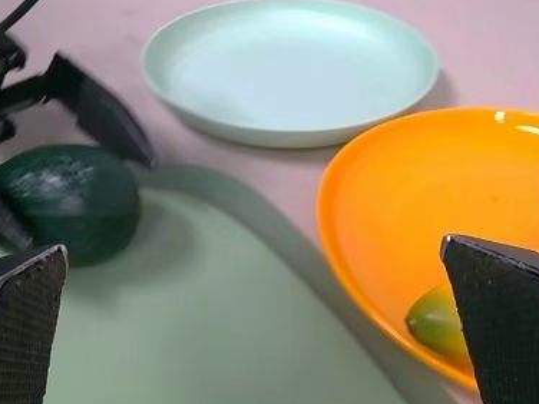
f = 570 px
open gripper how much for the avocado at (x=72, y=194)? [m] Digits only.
0.047
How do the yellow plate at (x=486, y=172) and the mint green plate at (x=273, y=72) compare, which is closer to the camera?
yellow plate
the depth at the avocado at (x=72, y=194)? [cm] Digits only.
22.5
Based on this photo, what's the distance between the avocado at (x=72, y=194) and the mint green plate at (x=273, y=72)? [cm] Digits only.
20.9
